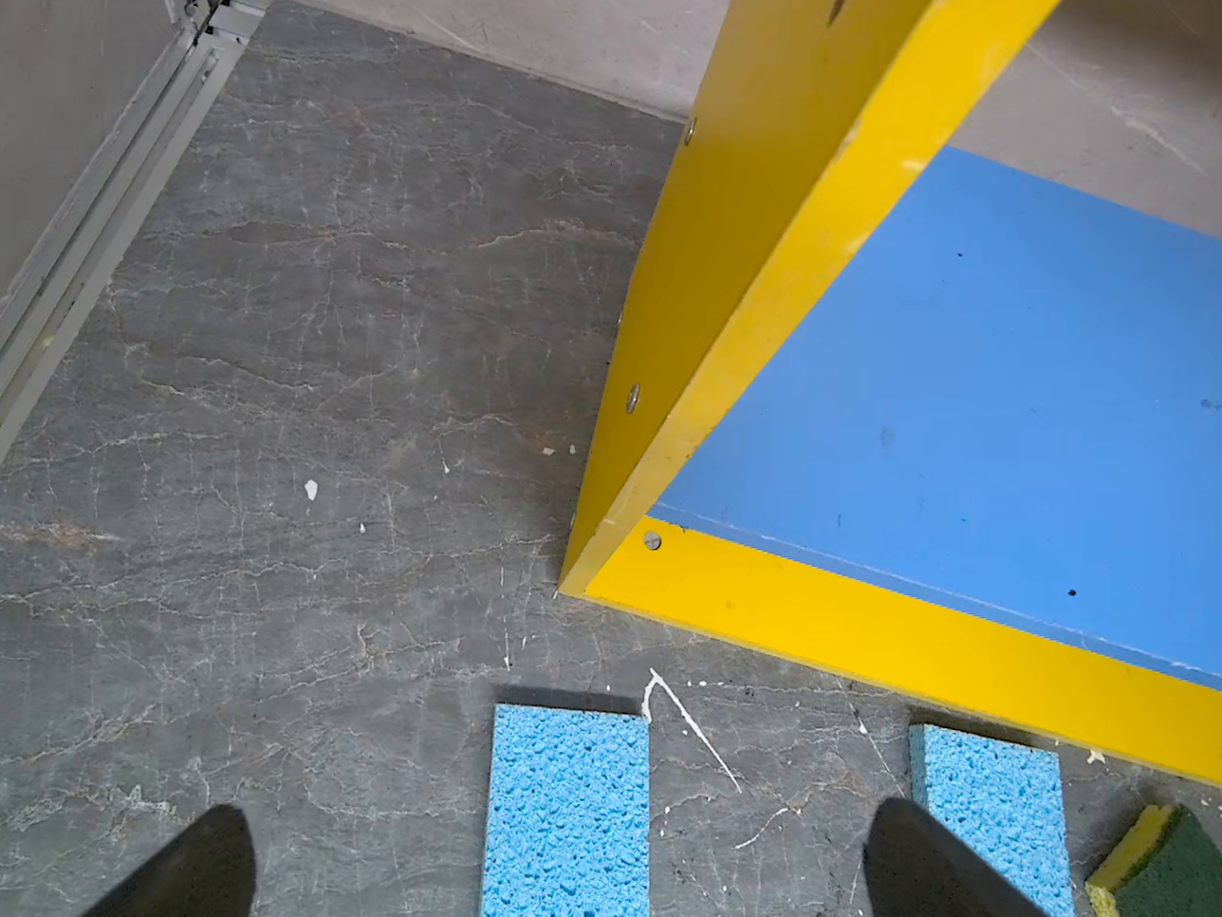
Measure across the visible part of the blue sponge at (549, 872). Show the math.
Actual size ≈ 7.4 cm
Edge pixels: (484, 868), (648, 879)
Apparent size = √((648 − 484)² + (879 − 868)²) = 164 px
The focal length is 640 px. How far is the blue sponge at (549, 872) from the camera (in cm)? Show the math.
Depth = focal length × actual size ÷ apparent size = 640 × 7.4 ÷ 164 = 28.9 cm
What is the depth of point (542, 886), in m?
0.28
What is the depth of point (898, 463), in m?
0.23
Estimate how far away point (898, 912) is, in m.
0.09
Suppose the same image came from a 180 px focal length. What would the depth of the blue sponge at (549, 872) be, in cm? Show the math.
Depth = focal length × actual size ÷ apparent size = 180 × 7.4 ÷ 164 = 8.1 cm
